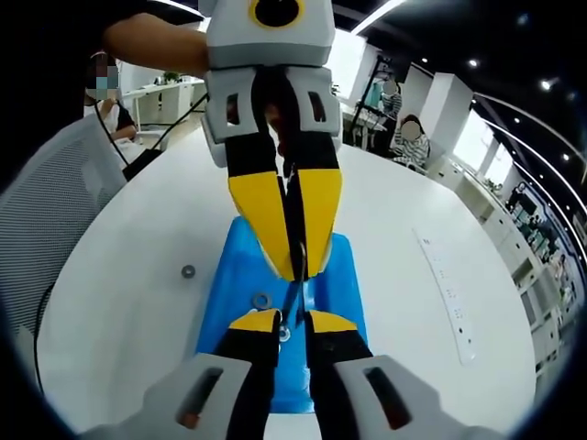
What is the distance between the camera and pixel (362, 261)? 26 centimetres.
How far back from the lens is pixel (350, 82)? 307 centimetres.
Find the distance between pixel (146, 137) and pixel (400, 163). 218 centimetres.
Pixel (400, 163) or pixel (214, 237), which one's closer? Pixel (214, 237).
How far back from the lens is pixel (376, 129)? 188 centimetres.
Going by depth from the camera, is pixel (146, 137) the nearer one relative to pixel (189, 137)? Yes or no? No.
